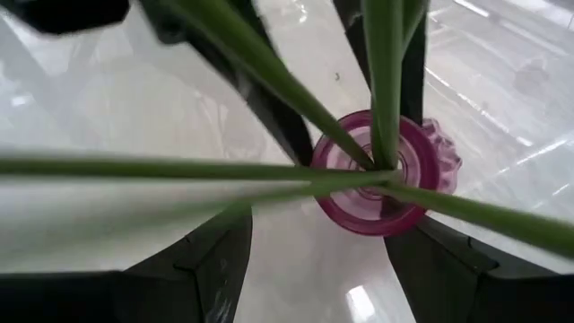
The pink vase at x=381, y=211: left or right of the hand?
=> right
Left or right: where is the green stem at x=208, y=14 relative to the jaws?
=> left
